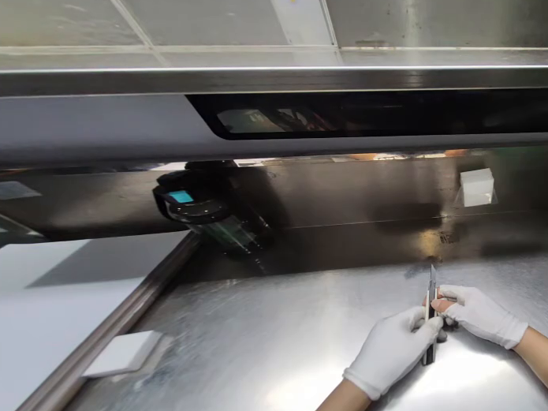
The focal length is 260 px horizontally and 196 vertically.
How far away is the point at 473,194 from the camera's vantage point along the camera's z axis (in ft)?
1.328

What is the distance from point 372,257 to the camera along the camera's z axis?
811 millimetres

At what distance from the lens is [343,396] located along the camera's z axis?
0.887 feet

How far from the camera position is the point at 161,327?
56.8 centimetres

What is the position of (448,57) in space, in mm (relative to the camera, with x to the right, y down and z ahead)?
(203, -275, 313)

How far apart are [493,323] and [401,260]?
1.850ft

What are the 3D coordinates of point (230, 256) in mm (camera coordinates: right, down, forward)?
(-84, 143, 697)

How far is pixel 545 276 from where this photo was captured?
0.290 meters

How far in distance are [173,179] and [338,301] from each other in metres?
0.351

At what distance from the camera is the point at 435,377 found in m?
0.271

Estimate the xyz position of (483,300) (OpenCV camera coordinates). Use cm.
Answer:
(24.0, 17.1, 26.4)

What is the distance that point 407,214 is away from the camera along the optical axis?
82.6 cm

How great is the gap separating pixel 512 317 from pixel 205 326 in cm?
48.0

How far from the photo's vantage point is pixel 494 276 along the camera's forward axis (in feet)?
1.116

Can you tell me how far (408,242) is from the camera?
79.5 cm
